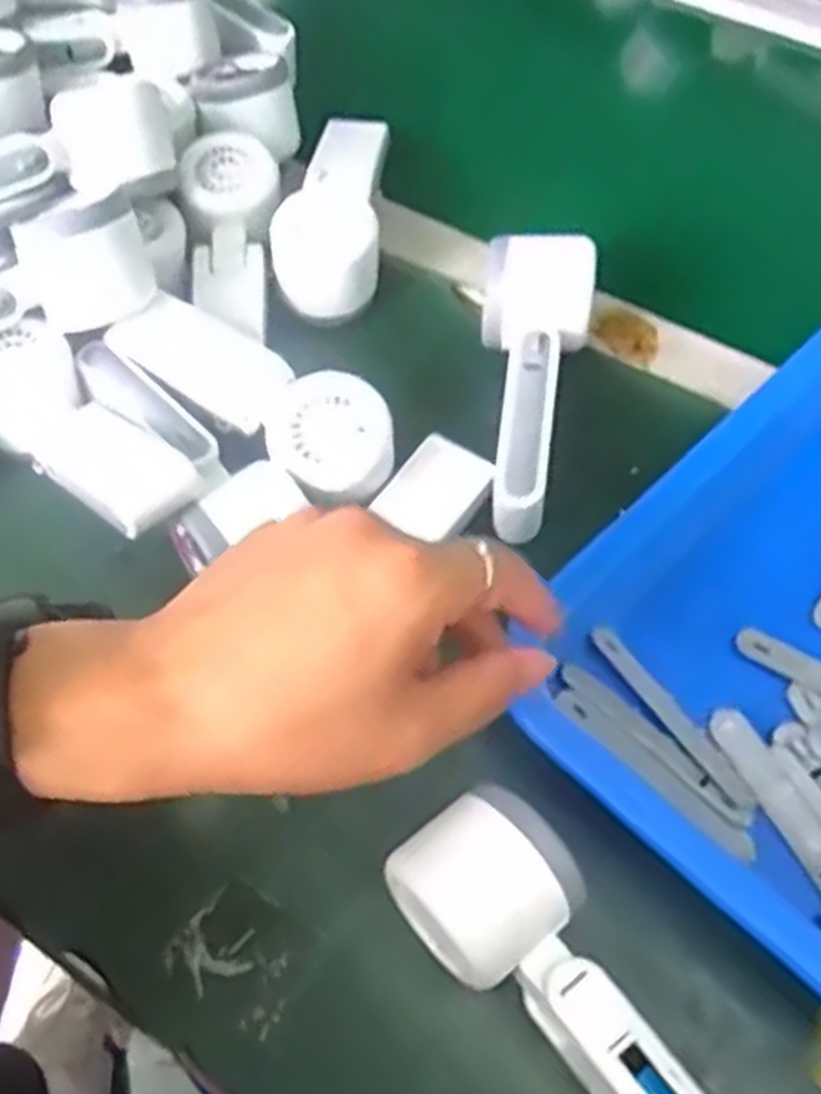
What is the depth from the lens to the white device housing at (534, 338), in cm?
46.6
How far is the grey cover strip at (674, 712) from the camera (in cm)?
40.3
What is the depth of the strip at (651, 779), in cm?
38.5
